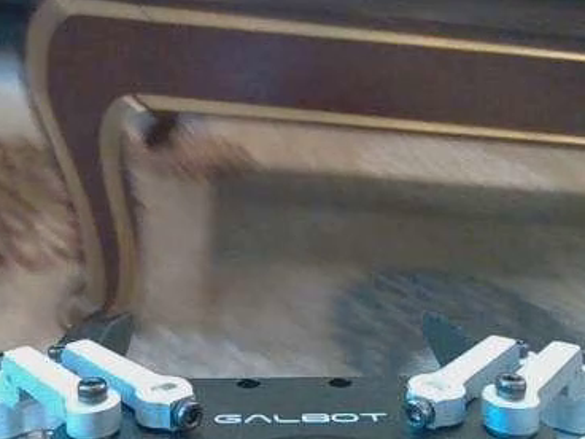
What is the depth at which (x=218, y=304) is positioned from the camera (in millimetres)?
881

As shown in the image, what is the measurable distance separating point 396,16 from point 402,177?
0.815 meters

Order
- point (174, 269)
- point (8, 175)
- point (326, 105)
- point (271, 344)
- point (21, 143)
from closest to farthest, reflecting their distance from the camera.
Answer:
point (326, 105)
point (271, 344)
point (174, 269)
point (8, 175)
point (21, 143)

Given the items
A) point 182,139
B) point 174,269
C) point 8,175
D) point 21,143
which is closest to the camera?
point 174,269

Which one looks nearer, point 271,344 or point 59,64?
point 59,64

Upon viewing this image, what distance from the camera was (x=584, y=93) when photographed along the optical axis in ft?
2.247

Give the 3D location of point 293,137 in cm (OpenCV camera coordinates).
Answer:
(0.0, -20.6, 156.8)

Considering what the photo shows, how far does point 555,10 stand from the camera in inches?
25.00

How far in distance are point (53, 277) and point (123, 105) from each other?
356mm

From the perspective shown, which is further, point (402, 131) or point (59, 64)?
point (402, 131)

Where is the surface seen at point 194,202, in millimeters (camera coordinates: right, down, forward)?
(-183, -31, 1160)

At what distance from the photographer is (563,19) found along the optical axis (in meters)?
0.642

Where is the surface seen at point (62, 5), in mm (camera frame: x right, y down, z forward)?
(-225, -209, 587)

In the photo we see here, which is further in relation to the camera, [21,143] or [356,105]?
[21,143]

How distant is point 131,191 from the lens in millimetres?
717

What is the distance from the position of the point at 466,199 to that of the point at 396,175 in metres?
0.163

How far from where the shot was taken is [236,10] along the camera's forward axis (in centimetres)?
60.5

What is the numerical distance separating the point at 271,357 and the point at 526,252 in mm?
589

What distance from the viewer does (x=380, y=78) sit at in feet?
2.147

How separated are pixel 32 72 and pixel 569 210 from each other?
3.747ft

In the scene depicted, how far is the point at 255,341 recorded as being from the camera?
2.687 feet

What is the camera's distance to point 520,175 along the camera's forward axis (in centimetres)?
152.8

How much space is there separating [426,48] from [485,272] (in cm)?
53.1
